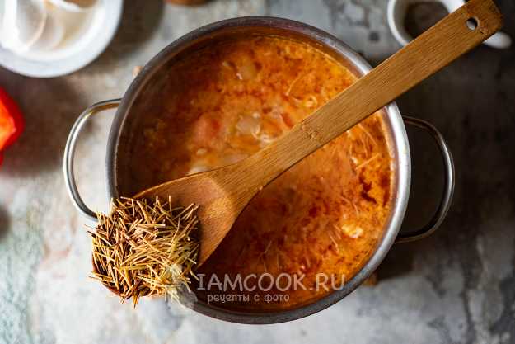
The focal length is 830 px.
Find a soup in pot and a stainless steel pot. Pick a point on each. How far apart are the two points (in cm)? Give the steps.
Soup in pot: pixel (298, 200), depth ≈ 58.7 cm
Stainless steel pot: pixel (235, 30), depth ≈ 57.1 cm
Gap in the image plane ≈ 12.5 cm
Depth gap = 58.7 − 57.1 = 1.6 cm
Straight-line distance = √(gap in the image plane² + depth gap²) = √(12.5² + 1.6²) = 12.6 cm
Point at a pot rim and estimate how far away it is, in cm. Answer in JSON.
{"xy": [395, 143], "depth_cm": 56.2}
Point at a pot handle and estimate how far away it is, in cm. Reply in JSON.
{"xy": [447, 183], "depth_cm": 57.0}
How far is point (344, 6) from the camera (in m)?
0.646
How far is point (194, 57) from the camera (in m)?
0.590
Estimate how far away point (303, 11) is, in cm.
64.6
